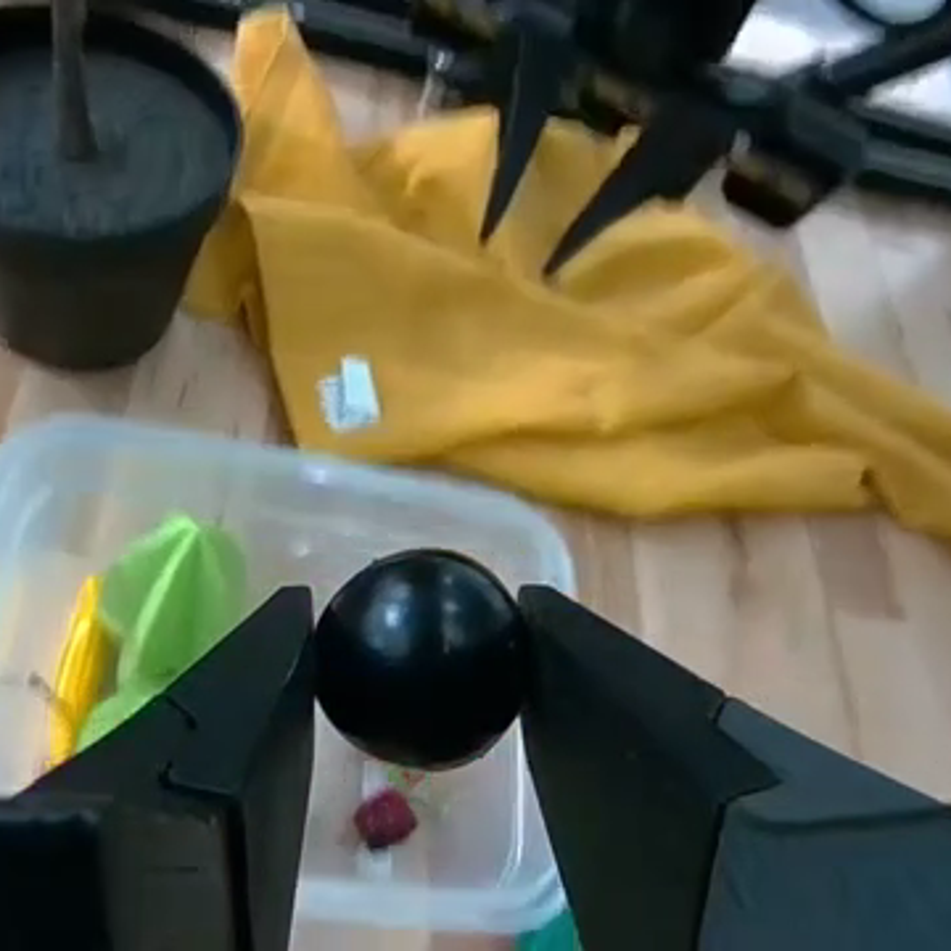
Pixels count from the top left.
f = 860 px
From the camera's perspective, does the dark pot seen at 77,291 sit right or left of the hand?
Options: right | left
left
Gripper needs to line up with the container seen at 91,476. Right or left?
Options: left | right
left
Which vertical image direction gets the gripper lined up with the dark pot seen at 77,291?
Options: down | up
up
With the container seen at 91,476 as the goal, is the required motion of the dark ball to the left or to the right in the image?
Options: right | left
left
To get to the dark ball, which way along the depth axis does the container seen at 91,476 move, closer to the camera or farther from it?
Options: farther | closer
closer
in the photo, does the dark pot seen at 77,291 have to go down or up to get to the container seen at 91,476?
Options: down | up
down
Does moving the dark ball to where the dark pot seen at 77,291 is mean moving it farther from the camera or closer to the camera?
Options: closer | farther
farther
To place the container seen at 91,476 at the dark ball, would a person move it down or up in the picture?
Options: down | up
down
